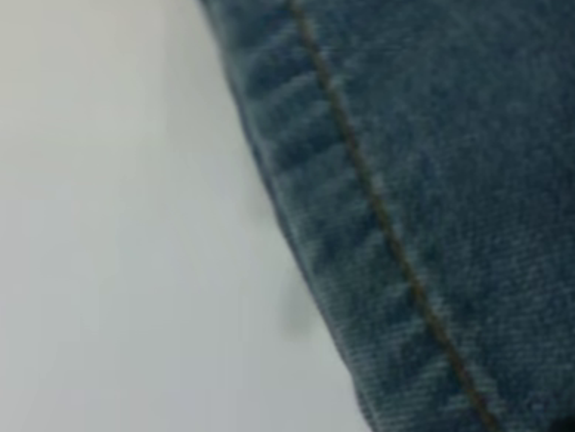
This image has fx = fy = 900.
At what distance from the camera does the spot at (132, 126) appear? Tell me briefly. Its depth is about 23.4 cm.
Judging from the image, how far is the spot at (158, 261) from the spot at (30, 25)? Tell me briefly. I get 6.8 cm.
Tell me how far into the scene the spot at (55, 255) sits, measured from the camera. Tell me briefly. I'd estimate 25.1 cm.
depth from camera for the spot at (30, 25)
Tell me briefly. Looks like 23.0 cm.
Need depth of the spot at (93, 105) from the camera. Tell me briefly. Its depth is about 23.4 cm.
